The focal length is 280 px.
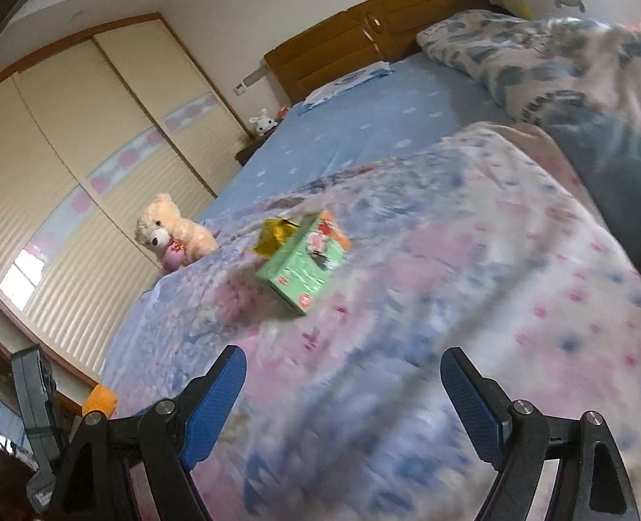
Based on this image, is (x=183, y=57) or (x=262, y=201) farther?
(x=183, y=57)

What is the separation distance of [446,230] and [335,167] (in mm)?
514

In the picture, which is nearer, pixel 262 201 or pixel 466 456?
pixel 466 456

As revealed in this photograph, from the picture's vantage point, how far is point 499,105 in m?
0.484

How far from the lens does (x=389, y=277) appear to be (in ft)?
0.706

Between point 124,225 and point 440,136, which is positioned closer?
point 440,136

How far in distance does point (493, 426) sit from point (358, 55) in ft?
7.461

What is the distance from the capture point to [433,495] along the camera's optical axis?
0.093m

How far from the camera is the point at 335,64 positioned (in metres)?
1.772

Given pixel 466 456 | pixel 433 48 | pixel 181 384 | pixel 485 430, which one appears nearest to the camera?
pixel 485 430

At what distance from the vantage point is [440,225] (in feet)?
0.726

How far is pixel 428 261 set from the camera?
20.3 centimetres

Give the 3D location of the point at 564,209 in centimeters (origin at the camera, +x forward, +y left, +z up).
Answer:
(15.0, -18.1, 4.1)

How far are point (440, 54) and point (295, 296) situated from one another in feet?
4.535

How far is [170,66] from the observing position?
5.622ft

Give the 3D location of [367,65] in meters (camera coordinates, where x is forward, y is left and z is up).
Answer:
(1.723, -0.321, 1.459)

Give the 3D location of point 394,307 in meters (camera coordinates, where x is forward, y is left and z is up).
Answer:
(0.193, -0.052, -0.033)

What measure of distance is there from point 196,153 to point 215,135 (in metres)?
0.313

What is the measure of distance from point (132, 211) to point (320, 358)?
1.691 m

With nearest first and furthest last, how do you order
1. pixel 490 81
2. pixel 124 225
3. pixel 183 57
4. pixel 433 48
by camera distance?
1. pixel 490 81
2. pixel 433 48
3. pixel 124 225
4. pixel 183 57

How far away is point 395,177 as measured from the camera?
317 millimetres

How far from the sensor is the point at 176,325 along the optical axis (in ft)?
1.275

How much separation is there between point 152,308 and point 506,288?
603mm
